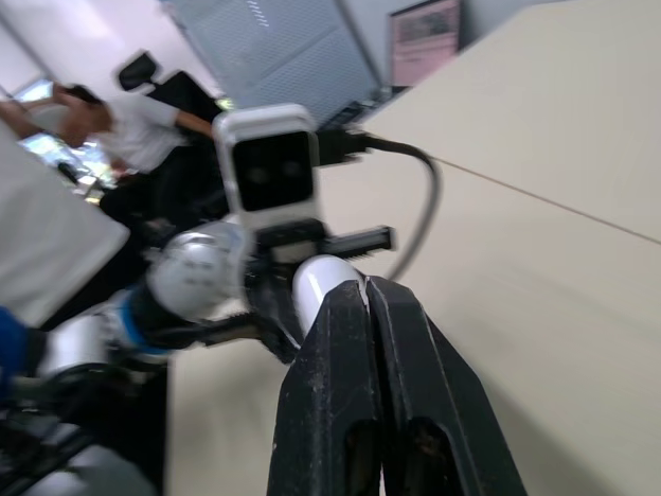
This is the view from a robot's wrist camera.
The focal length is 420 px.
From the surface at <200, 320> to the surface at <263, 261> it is 0.13 metres.
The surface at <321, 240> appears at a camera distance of 0.20 metres.
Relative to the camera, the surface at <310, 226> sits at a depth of 0.21 metres.
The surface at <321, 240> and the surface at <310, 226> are 0.01 metres apart.
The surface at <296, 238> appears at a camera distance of 0.20 metres.
